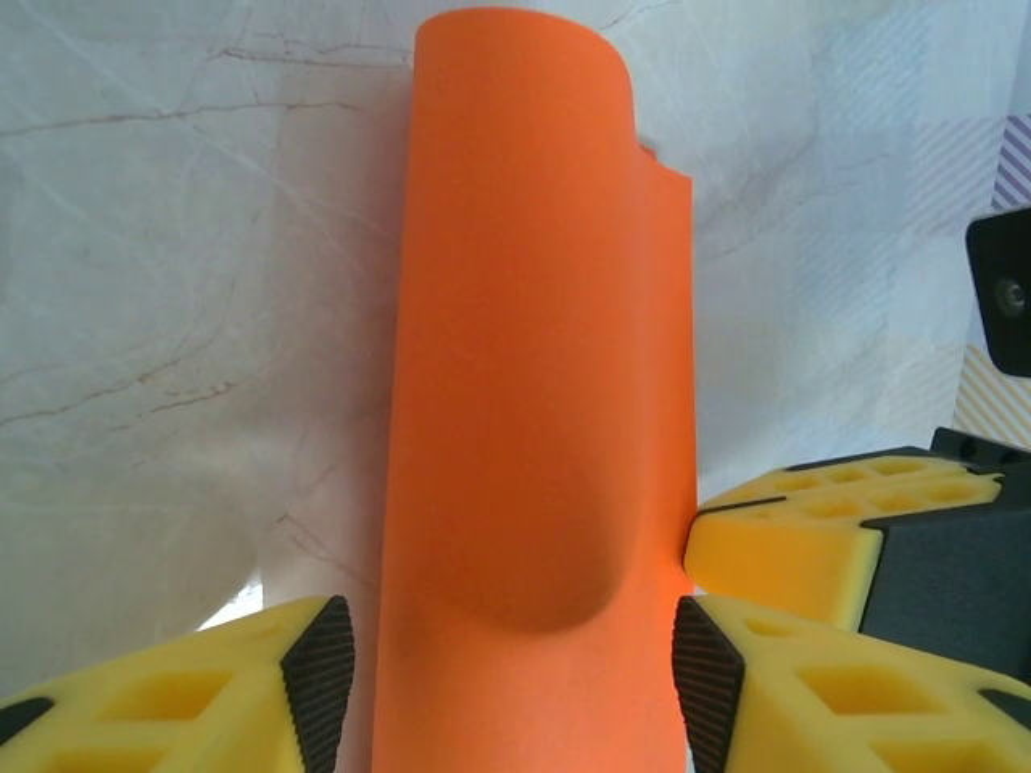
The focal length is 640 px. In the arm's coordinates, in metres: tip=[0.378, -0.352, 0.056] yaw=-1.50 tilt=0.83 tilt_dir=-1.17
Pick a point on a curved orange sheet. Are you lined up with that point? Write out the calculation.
Curved orange sheet: pixel (542, 495)
Going straight down, the gripper lands at: (510, 626)
Error right in the picture ≈ 0.006 m
Error up in the picture ≈ 0.019 m
Picture right, in the arm's axes = (cos(yaw), sin(yaw)) = (cos(-1.50), sin(-1.50)) = (0.071, -0.997)
Picture up, in the arm's axes = (-sin(yaw), cos(yaw)) = (0.997, 0.071)
Move = error right · picture right + error up · picture up = 0.006 · (0.071, -0.997) + 0.019 · (0.997, 0.071) = (0.019, -0.005) m
Goal = tip + move = (0.378, -0.352) + (0.019, -0.005) = (0.397, -0.357) m
Length of the move = √(0.019² + (-0.005)²) = 0.01965 m
Lined up (within 0.02 m)? 0.01965 < 0.02, so yes
